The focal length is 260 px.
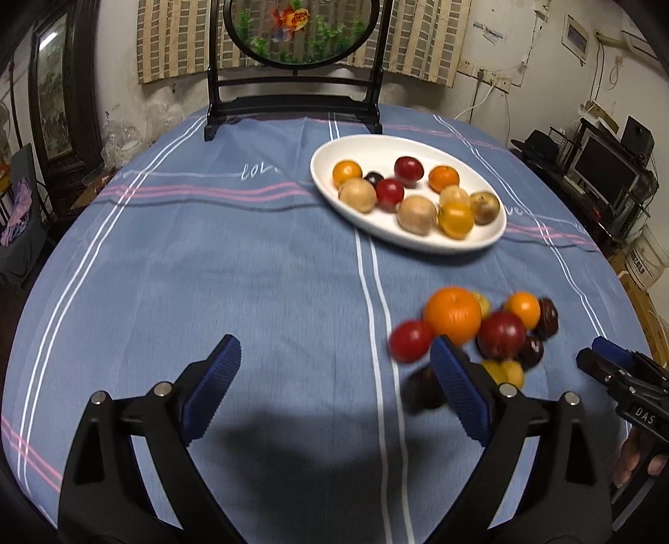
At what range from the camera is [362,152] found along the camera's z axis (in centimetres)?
35.5

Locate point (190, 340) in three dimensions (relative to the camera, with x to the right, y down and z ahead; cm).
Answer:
(-10.6, 5.5, 16.2)

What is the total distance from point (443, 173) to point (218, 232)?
284mm

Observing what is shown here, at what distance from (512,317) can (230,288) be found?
8.93 inches

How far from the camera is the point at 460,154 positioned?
1.455 ft

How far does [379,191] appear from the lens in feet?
0.88

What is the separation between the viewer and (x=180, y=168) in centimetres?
31.5

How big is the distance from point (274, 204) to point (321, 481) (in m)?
0.26

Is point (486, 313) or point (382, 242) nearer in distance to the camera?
point (486, 313)

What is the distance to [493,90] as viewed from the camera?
90.1 cm

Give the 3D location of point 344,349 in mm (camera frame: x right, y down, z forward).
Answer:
(7, 59, 175)

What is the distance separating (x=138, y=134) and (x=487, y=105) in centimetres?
184.6

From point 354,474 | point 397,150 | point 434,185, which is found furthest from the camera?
point 397,150

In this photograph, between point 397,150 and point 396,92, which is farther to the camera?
point 396,92

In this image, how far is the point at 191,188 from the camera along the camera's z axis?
27.8 cm

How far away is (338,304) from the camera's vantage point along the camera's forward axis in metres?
0.20

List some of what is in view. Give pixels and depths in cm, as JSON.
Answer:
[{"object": "white plate", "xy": [408, 241], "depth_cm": 22.1}, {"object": "blue tablecloth", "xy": [251, 272], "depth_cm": 21.0}]

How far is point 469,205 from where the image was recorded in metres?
0.27
